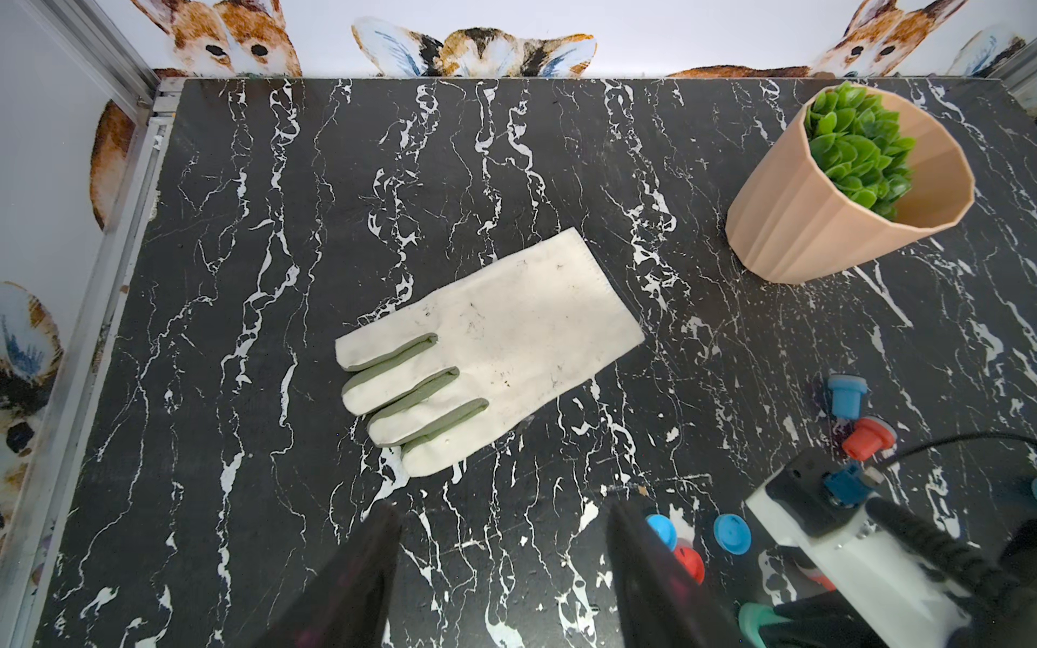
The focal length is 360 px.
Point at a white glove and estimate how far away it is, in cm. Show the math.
Position in the image: (509, 336)
Opposite edges: (379, 409), (614, 292)
Apparent size = sqrt((614 - 379)^2 + (409 - 292)^2) = 263 px
Physical size: about 23.5 cm
Distance = focal length * physical size / apparent size = 360 * 23.5 / 263 = 32.2 cm
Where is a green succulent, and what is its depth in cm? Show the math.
Position in the image: (859, 147)
Opposite edges: (807, 116), (911, 172)
Apparent size = sqrt((911 - 807)^2 + (172 - 116)^2) = 118 px
Physical size: about 9.3 cm
Distance = focal length * physical size / apparent size = 360 * 9.3 / 118 = 28.4 cm
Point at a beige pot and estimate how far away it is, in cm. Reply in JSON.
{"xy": [801, 233], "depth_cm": 30.3}
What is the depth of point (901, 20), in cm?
47.2
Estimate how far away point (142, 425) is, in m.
0.29
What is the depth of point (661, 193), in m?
0.41
